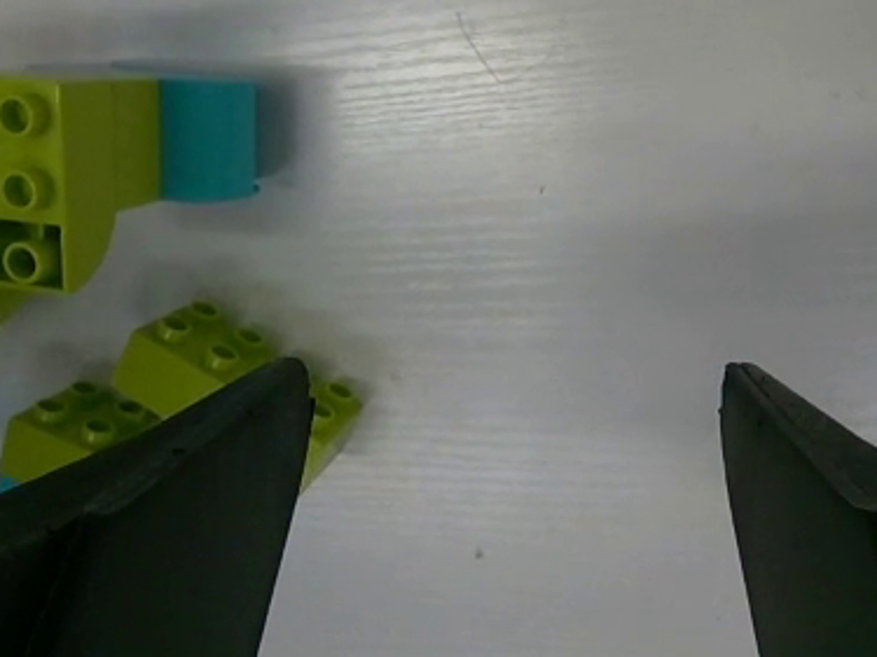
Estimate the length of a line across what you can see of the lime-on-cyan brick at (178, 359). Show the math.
True size ≈ 3.8 cm
Edges: (120, 392), (240, 325)
Size in pixels = √((240 - 120)² + (392 - 325)²) = 137 px
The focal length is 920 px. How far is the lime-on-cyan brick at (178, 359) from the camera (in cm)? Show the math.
Distance from the camera = focal length × true size / size in pixels = 920 × 3.8 / 137 = 25.5 cm
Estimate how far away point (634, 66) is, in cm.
24.7
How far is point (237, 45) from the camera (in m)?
0.263
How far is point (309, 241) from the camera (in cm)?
27.3
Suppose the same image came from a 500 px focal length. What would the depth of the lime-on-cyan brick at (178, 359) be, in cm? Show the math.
Distance from the camera = focal length × true size / size in pixels = 500 × 3.8 / 137 = 13.9 cm
